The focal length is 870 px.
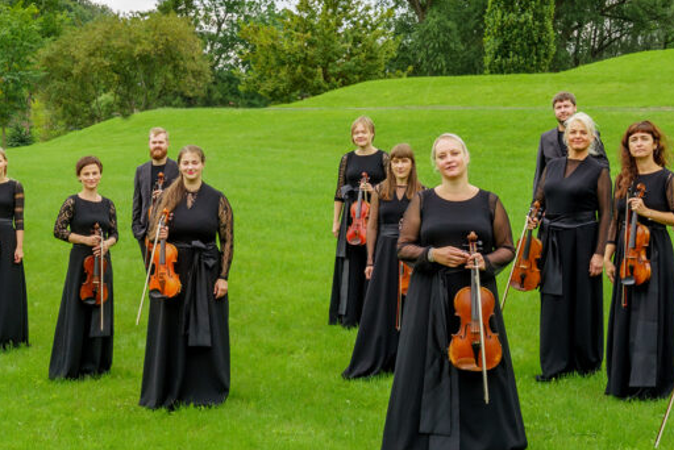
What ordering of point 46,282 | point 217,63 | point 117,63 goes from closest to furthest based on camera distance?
point 46,282 < point 117,63 < point 217,63

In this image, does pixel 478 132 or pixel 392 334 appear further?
pixel 478 132

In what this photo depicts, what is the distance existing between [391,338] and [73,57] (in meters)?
45.4

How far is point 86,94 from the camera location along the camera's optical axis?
5276cm

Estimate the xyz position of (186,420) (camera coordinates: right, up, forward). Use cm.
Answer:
(-134, -173, 771)

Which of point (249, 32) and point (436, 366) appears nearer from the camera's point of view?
point (436, 366)

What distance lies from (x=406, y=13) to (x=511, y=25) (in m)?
13.1

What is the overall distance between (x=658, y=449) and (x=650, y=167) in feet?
8.20

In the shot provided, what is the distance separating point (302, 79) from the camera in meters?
51.0

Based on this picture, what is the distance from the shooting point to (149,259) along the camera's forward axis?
334 inches

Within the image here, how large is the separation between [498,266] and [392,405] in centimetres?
133

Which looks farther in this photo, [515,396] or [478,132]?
[478,132]

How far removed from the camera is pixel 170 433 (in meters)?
7.35

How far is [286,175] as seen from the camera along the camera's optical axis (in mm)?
22721

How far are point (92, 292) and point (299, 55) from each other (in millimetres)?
42925

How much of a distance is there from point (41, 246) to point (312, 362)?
9.92 meters

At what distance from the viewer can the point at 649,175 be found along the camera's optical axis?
8160 mm

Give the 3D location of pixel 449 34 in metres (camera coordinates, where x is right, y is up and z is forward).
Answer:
(6.78, 11.66, 53.82)

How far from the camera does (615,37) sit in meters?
56.5

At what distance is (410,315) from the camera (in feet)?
21.1

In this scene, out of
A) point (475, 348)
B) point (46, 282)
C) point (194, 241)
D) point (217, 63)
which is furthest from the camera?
point (217, 63)

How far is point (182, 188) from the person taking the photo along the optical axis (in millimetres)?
7895

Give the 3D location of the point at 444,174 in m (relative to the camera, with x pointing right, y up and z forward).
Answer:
(0.74, 0.36, 6.26)
